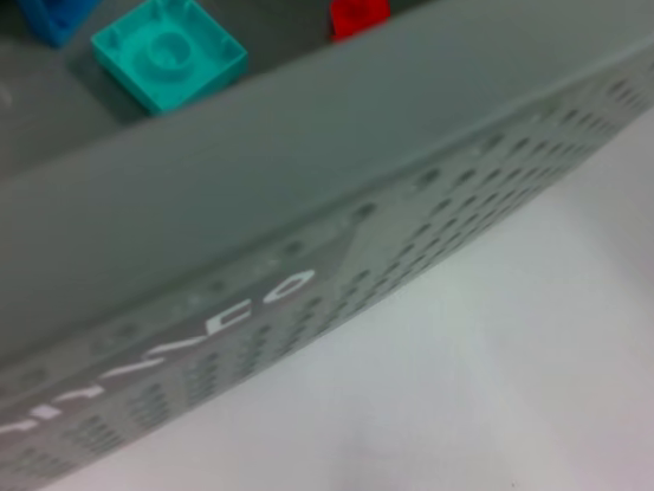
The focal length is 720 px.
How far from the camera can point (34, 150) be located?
20.6 centimetres

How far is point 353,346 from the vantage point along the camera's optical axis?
0.672 ft

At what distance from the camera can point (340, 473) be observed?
0.192 metres

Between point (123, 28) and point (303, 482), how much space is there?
0.136 metres

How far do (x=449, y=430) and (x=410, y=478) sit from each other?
1.8 cm

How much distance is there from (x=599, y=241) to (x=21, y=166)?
0.175 metres

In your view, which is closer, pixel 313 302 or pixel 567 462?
pixel 313 302

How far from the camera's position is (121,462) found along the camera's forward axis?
183 mm

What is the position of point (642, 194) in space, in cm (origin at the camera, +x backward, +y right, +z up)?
(-24.0, 10.2, 1.7)

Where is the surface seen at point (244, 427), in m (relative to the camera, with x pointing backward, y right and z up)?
(-0.192, -0.022, -0.049)

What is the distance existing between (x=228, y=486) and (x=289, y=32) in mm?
141

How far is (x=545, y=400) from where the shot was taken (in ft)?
0.689

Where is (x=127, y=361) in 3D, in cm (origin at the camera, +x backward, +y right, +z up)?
(-8.7, -2.4, -1.4)

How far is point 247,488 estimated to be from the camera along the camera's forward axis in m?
0.187

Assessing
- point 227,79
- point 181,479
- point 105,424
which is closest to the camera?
point 105,424

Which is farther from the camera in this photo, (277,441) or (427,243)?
(277,441)

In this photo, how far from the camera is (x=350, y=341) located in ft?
0.673

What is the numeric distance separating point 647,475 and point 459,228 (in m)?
0.108

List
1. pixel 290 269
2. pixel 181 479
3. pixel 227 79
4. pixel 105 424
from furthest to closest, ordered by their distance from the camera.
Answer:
pixel 227 79 → pixel 181 479 → pixel 105 424 → pixel 290 269

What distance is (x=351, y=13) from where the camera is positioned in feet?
0.730

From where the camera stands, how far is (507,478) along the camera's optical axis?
200mm

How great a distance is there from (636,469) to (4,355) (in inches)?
7.59
